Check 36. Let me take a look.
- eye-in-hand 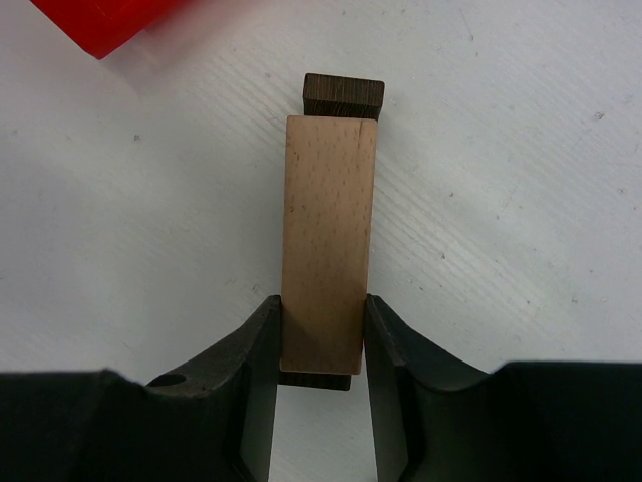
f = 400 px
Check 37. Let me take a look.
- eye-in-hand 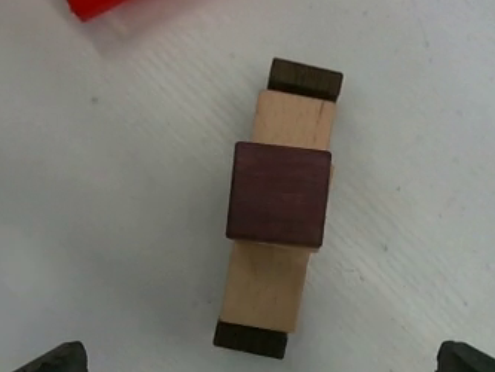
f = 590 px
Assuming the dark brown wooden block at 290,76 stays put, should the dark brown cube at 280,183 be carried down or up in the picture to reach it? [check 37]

up

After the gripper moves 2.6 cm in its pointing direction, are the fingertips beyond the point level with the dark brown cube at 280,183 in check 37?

no

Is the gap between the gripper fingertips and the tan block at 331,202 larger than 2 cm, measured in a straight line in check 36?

yes

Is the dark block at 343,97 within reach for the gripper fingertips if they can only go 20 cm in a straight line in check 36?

yes

